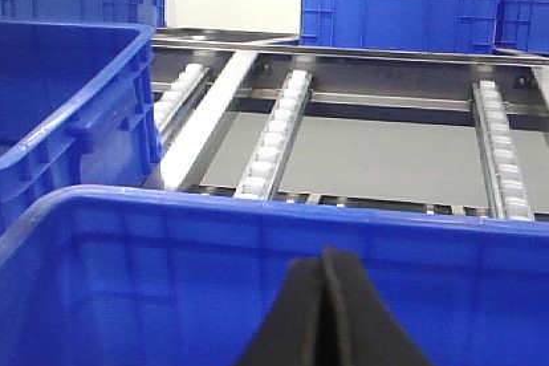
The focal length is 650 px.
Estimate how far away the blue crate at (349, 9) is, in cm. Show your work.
Physical size ≈ 38.2 cm
Edge pixels: (303, 10), (495, 16)
Apparent size = √((495 - 303)² + (16 - 10)²) = 192 px
Depth = focal length · physical size / apparent size = 650 · 38.2 / 192 = 129.3 cm
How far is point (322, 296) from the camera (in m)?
0.097
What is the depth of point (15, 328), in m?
0.374
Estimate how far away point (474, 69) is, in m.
0.982
